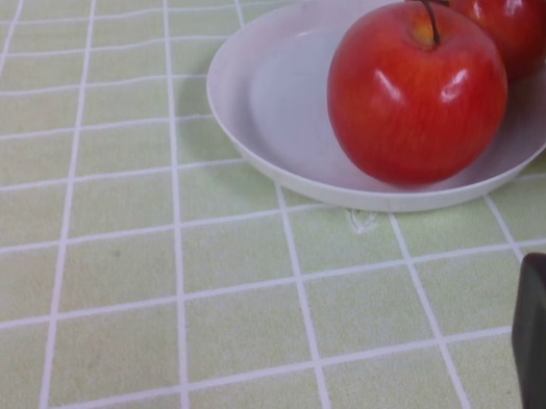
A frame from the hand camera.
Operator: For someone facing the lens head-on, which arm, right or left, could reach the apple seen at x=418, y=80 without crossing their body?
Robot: left
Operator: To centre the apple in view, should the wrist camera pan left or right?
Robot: right
